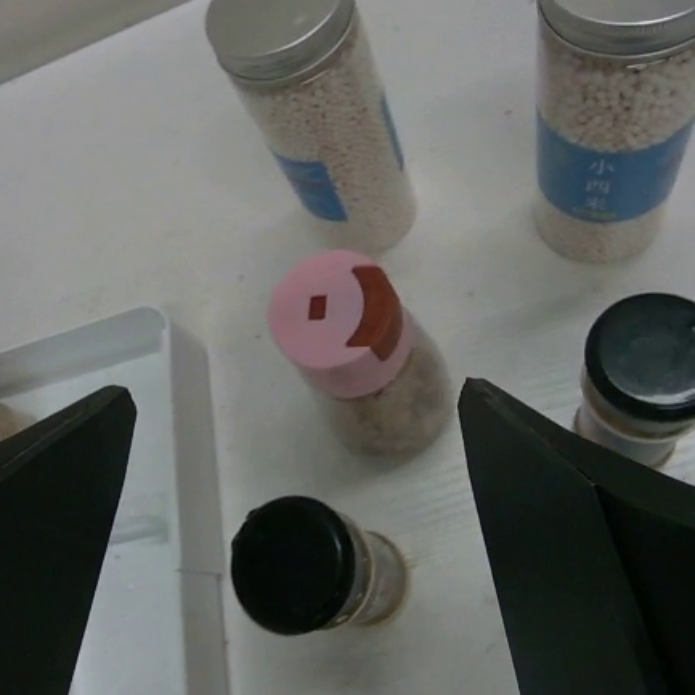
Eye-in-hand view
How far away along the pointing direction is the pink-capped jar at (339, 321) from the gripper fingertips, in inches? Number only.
2.3

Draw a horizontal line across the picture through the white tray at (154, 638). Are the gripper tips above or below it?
Above

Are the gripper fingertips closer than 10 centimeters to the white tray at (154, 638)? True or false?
False

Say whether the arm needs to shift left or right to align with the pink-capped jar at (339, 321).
right

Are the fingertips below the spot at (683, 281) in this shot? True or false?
True

